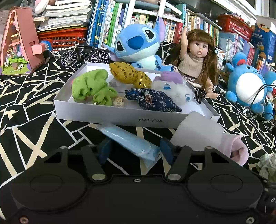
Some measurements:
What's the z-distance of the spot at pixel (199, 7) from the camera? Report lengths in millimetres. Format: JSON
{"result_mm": 555}
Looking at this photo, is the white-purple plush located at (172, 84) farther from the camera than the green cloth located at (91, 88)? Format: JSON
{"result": true}
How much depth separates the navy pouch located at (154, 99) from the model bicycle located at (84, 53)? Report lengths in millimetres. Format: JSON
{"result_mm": 206}
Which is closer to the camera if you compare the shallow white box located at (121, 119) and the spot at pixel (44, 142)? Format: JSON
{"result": "spot at pixel (44, 142)"}
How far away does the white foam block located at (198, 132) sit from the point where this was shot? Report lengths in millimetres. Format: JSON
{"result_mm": 143}
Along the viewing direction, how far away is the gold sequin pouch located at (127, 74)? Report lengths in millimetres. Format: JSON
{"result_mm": 254}
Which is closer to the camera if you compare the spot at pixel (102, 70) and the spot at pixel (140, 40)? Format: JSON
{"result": "spot at pixel (102, 70)"}
